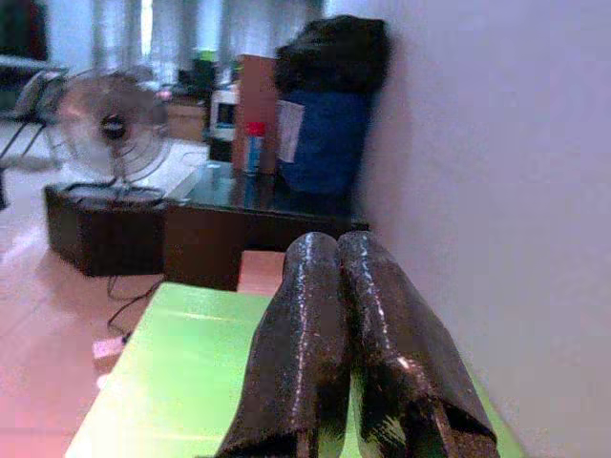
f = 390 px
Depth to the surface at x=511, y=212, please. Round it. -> About 0.48 m.
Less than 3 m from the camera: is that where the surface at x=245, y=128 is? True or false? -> True.
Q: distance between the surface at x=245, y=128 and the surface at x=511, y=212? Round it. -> About 0.88 m.
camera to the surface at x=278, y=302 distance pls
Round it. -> About 0.07 m.
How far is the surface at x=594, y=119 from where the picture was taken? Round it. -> About 0.37 m.
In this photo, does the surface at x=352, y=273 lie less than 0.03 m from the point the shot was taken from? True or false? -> False.
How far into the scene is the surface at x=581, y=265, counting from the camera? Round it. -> About 0.37 m.
